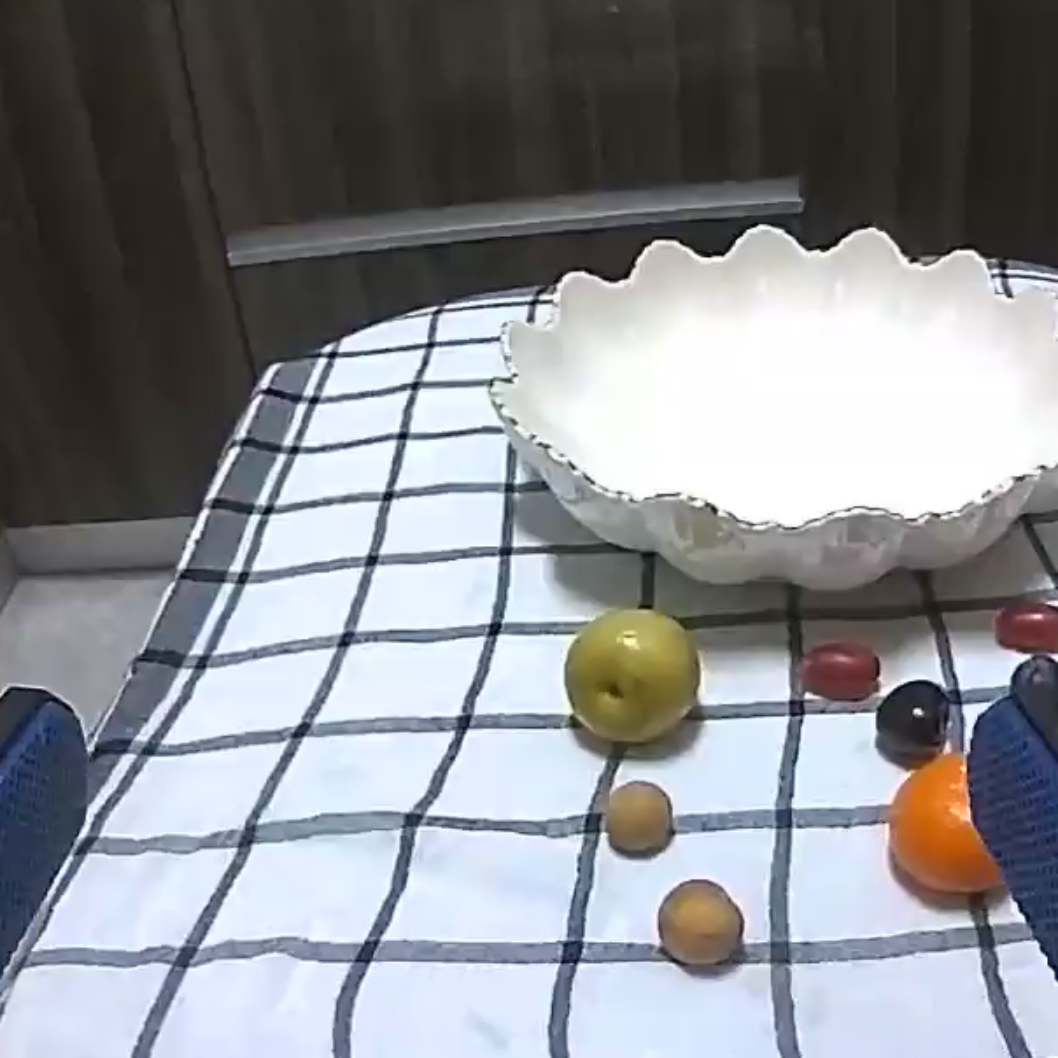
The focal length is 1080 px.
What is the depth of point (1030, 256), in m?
1.060
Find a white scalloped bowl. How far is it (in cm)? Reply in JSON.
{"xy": [768, 412], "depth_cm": 55.2}
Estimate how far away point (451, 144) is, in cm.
101.6
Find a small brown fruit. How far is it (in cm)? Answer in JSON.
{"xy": [699, 927], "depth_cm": 27.7}
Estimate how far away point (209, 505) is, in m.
0.519
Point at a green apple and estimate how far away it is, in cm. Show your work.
Pixel: (631, 666)
Opposite edges: (631, 610), (631, 745)
Span in pixels = 745 − 610 = 135 px
True span ≈ 4.7 cm
Distance from the camera = focal length × true span ÷ span in pixels = 1080 × 4.7 ÷ 135 = 37.6 cm
